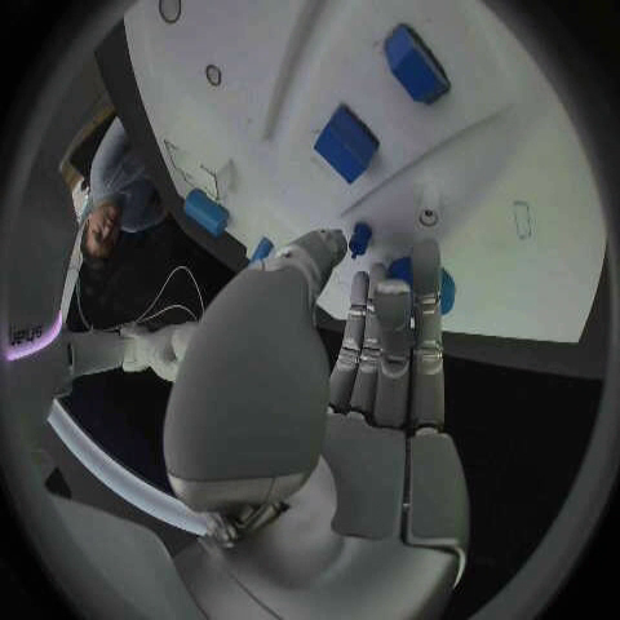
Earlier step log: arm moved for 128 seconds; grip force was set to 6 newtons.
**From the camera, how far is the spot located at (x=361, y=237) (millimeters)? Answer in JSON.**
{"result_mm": 116}

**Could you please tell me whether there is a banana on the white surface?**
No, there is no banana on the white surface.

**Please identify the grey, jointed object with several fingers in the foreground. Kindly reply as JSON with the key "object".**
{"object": "robot hand"}

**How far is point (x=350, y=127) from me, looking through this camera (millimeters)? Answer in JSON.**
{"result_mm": 55}

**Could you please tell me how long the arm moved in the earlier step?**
128 seconds

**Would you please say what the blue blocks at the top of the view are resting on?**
On a white surface

